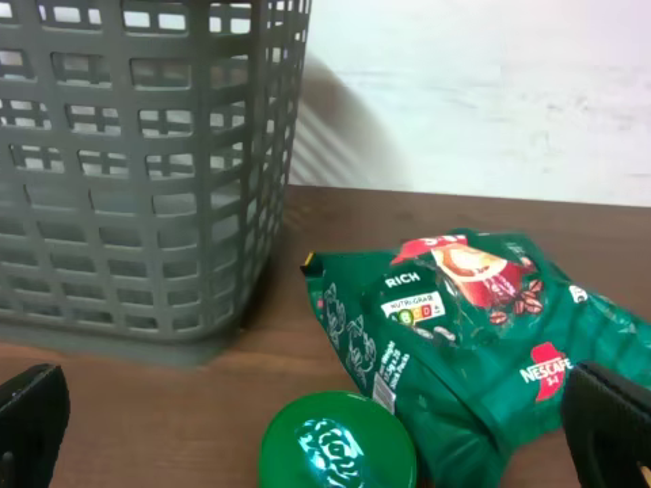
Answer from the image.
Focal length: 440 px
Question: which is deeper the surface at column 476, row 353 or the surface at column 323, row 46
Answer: The surface at column 323, row 46

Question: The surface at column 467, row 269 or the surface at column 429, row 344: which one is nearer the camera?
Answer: The surface at column 429, row 344

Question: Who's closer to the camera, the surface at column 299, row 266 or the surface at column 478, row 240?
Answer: The surface at column 478, row 240

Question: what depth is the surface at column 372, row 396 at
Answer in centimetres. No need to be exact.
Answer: 28 centimeters

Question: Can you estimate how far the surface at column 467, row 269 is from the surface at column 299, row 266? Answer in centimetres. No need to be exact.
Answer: 18 centimeters

